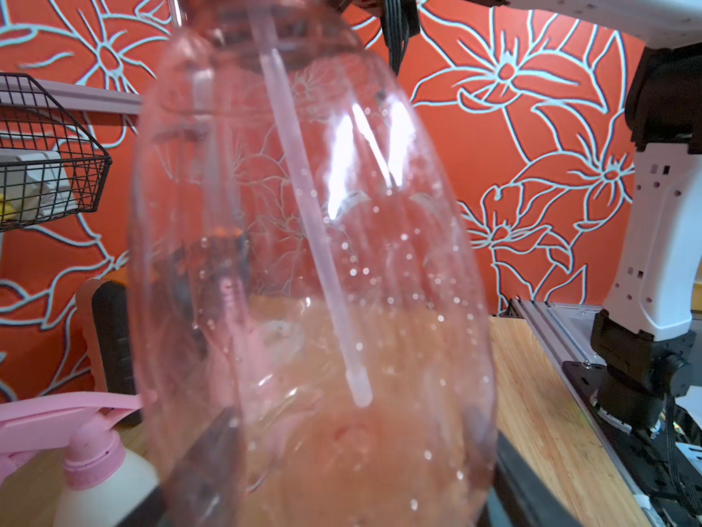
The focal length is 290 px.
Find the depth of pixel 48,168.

10.4 inches

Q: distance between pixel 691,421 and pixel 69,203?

30.4 inches

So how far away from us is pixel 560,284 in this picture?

26.3 inches

